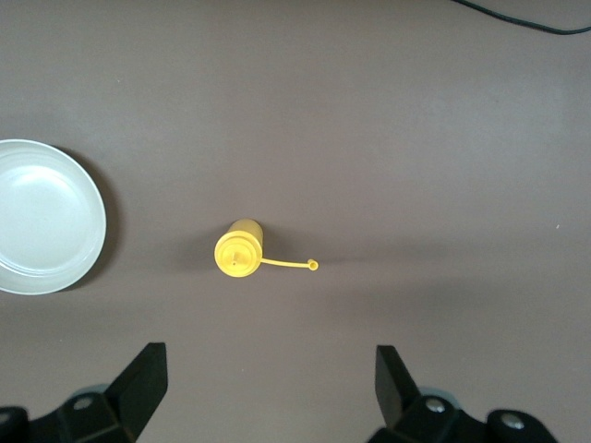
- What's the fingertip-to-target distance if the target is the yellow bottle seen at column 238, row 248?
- Approx. 7.6 in.
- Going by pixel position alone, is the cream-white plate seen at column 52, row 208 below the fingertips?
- No.
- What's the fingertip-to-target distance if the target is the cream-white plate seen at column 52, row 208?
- Approx. 17.5 in.
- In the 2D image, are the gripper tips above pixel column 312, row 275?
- No.
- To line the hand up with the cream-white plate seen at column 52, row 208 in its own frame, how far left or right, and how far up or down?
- Left 12.2 in and up 1.7 in.
